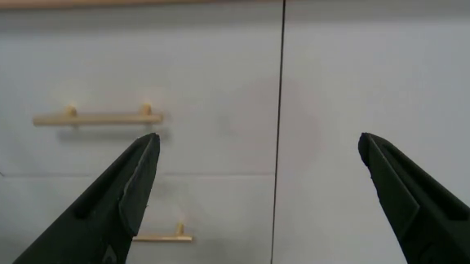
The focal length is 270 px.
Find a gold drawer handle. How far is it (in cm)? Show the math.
Location: (68, 118)
Endpoints: (33, 117), (160, 113)
Size in the image = √((160 − 33)² + (117 − 113)²) = 127 px
True size ≈ 14.2 cm
Distance = focal length × true size / size in the image = 270 × 14.2 / 127 = 30.2 cm
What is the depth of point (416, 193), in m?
0.09
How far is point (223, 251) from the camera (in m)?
0.54
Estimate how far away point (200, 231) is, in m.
0.49
